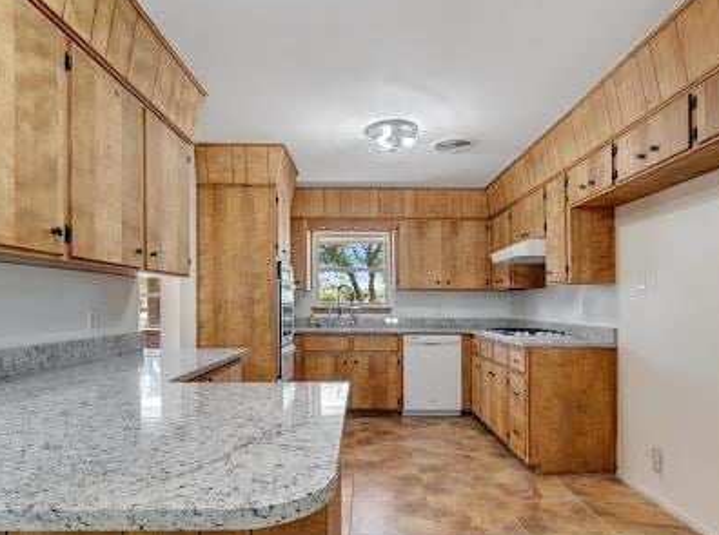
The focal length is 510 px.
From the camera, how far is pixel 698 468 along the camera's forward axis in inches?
106

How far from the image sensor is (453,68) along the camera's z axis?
2.85m

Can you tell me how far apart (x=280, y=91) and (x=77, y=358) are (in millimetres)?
1883

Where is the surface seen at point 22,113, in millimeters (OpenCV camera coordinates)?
(-999, -451, 1501)

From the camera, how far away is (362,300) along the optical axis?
19.3ft

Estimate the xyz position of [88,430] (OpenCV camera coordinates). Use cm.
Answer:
(-57, 34, 101)

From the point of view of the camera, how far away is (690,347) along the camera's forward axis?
9.18 ft

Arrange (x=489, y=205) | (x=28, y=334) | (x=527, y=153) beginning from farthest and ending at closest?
1. (x=489, y=205)
2. (x=527, y=153)
3. (x=28, y=334)

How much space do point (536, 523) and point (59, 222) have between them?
2.70 m

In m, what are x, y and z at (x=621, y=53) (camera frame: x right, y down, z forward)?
(1.31, -1.06, 2.79)

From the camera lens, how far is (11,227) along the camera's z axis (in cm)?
142

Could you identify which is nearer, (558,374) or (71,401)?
(71,401)

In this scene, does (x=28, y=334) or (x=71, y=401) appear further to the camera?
(x=28, y=334)

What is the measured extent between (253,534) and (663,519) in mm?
2903

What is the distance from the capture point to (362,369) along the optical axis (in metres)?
5.25

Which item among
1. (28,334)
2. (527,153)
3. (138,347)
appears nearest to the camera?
(28,334)

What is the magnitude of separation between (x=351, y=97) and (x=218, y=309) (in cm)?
196

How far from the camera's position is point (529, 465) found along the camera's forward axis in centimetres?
353

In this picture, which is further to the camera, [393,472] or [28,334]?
[393,472]

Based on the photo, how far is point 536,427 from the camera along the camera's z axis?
3524 millimetres

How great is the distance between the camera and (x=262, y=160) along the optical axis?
4.14 metres

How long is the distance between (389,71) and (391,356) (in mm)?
3125

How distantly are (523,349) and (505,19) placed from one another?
84.6 inches
